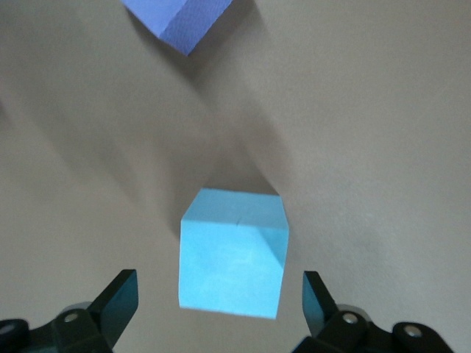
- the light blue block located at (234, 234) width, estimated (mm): 58
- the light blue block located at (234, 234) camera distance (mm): 157
